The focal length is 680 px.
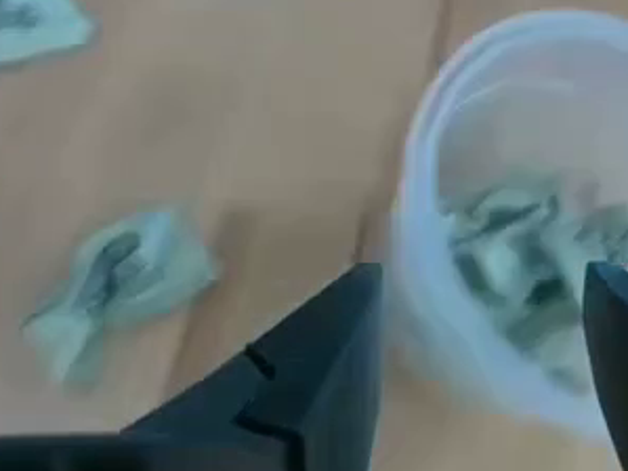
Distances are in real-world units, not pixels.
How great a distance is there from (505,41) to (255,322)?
0.11m

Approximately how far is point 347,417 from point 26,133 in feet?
0.56

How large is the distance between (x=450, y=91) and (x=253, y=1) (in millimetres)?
121

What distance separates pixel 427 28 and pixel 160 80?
0.10 m

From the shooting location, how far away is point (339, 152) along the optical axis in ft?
0.77

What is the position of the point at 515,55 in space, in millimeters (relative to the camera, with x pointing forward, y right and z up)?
(165, 51, 45)

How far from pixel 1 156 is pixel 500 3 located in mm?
190

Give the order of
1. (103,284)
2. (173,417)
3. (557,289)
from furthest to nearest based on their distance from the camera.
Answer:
1. (103,284)
2. (557,289)
3. (173,417)

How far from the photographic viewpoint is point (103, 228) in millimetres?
214

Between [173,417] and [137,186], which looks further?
[137,186]

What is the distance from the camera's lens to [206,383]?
0.238ft

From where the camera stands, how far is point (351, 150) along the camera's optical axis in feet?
0.78

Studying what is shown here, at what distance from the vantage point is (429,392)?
21.5 centimetres

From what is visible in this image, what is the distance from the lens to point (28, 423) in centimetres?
19.5

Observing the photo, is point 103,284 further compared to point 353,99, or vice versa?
point 353,99

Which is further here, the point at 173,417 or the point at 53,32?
the point at 53,32

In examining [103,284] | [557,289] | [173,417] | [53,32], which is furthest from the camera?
[53,32]

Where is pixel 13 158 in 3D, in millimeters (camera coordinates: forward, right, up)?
(216, -86, 23)

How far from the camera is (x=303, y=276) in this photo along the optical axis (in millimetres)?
220

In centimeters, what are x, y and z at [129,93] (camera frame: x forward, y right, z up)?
(22.9, -5.8, 4.6)

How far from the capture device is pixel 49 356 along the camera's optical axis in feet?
0.66

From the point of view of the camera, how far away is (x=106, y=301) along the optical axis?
20.0cm
